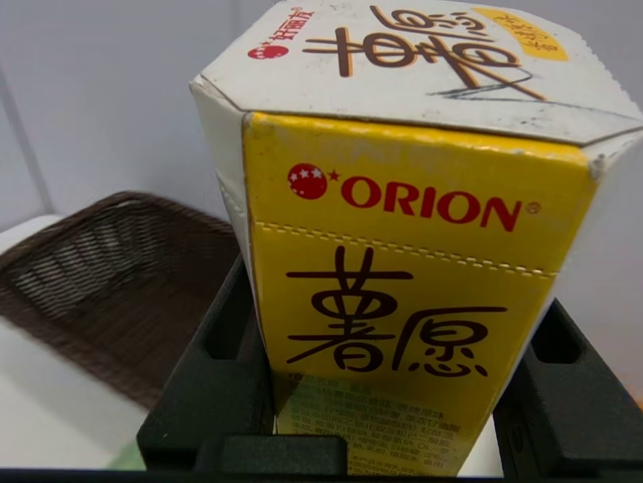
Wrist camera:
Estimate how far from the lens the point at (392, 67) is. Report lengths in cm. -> About 6.5 cm from the camera.
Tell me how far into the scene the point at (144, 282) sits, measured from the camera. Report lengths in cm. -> It's about 53.3 cm away.
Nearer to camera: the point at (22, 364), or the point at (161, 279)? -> It's the point at (22, 364).
